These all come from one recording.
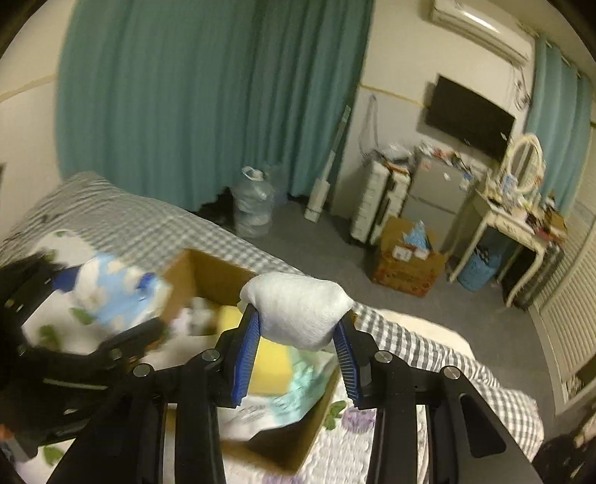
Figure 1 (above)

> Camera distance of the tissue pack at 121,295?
Depth: 122 mm.
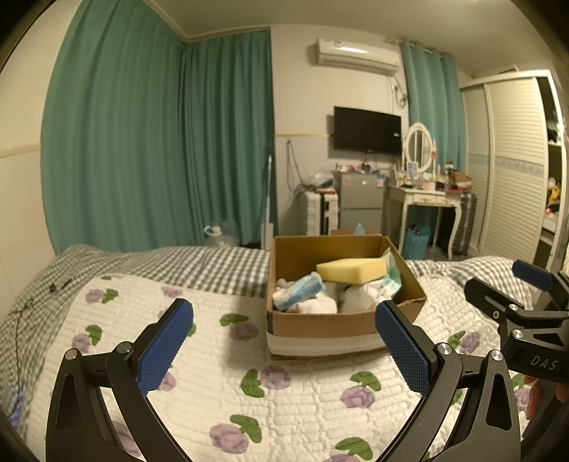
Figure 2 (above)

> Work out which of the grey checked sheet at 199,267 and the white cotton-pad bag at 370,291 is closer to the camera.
The white cotton-pad bag, it seems.
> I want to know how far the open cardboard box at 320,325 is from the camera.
The camera is 243 mm from the open cardboard box at 320,325.
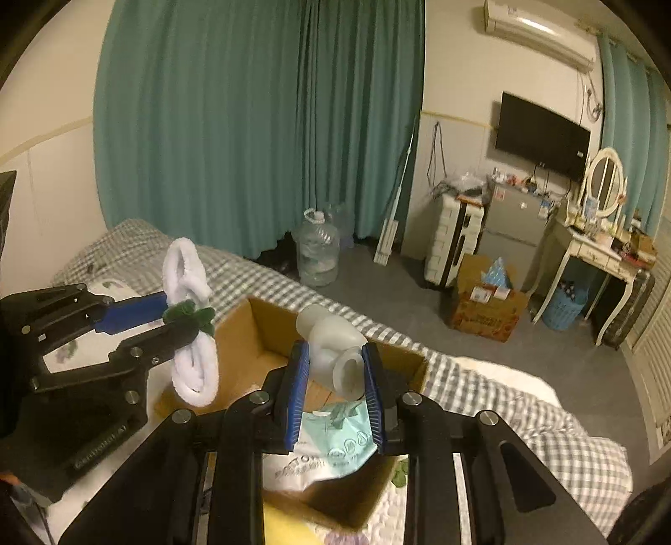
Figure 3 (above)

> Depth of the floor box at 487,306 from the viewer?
The camera is 1201 mm from the floor box at 487,306.
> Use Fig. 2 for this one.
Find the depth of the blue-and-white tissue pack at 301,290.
I'd say 294 mm.
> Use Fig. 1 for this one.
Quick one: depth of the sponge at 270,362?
Estimated at 186 mm.
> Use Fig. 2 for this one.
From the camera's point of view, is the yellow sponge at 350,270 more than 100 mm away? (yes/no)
Yes
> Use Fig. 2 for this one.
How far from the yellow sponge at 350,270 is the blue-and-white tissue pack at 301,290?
approx 76 mm
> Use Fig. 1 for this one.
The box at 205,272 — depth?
I'd estimate 292 mm.
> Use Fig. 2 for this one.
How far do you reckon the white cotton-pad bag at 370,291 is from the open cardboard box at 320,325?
Close to 83 mm.
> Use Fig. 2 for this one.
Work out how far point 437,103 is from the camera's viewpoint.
1625 mm, roughly.
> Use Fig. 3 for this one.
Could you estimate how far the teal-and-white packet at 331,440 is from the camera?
185 mm, roughly.
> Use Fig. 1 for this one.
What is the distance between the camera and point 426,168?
About 1290 mm from the camera.
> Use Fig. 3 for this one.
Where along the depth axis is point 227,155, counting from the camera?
Looks like 1261 mm.
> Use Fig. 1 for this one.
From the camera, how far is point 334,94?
Point 334,94 sits about 1613 mm away.
